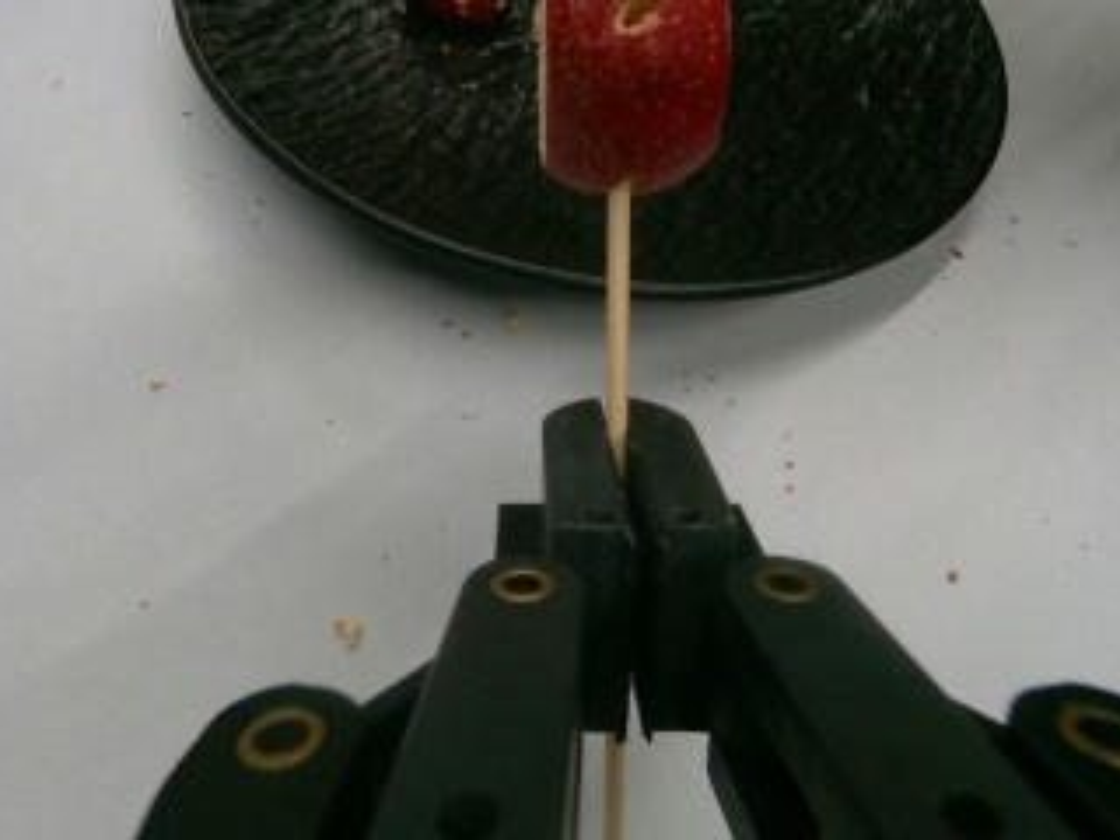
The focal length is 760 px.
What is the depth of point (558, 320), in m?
0.164
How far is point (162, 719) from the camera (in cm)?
11.8
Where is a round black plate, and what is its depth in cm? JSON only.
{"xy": [841, 141], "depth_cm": 18.5}
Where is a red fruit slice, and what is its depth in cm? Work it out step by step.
Pixel: (635, 89)
Endpoints: (540, 98), (726, 98)
Size in the image = 726 - 540 = 186 px
Physical size: about 2.2 cm
Distance = focal length * physical size / size in the image = 760 * 2.2 / 186 = 9.0 cm
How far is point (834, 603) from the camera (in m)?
0.067
